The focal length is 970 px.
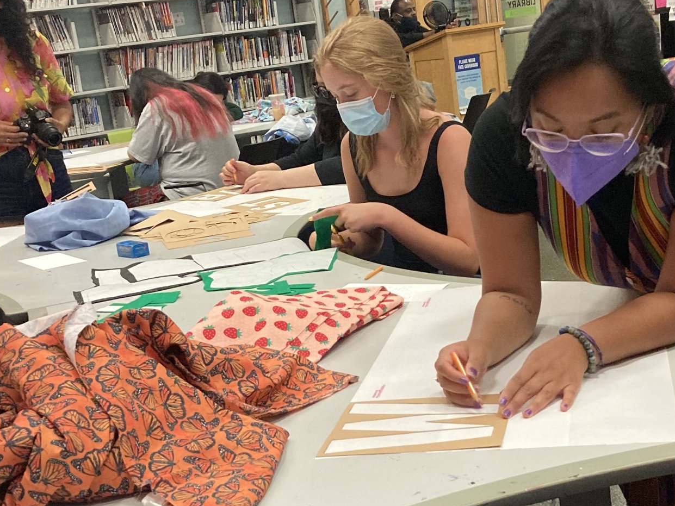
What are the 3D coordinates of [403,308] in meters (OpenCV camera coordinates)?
(0.13, 0.11, 1.83)

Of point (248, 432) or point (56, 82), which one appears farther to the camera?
point (56, 82)

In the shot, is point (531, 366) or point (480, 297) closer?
point (531, 366)

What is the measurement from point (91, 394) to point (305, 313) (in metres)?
0.58

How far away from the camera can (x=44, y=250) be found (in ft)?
9.72

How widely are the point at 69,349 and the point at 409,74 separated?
58.4 inches

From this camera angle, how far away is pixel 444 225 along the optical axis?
8.33 feet

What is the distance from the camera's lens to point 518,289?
5.23 feet

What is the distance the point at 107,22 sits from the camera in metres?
8.37

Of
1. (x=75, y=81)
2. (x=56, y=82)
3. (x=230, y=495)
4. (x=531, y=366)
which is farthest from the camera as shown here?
(x=75, y=81)

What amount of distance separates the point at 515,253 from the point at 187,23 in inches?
303

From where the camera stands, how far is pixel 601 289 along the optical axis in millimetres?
1776

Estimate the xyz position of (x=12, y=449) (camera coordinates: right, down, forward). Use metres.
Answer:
(-0.38, 0.23, 1.16)

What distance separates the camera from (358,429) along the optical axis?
1.32 m

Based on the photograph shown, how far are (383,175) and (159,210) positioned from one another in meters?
1.00

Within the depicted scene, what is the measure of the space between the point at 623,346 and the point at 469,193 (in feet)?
1.22

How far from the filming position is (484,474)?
114cm

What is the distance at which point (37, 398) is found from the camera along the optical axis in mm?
1220

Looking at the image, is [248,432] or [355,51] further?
[355,51]

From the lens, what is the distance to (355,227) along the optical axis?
2.45m

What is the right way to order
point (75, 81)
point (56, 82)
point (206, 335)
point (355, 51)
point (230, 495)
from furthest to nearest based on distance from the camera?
point (75, 81)
point (56, 82)
point (355, 51)
point (206, 335)
point (230, 495)

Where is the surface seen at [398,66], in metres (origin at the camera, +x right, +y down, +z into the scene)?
(0.16, -0.48, 2.53)

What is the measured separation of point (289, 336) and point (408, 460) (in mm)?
513
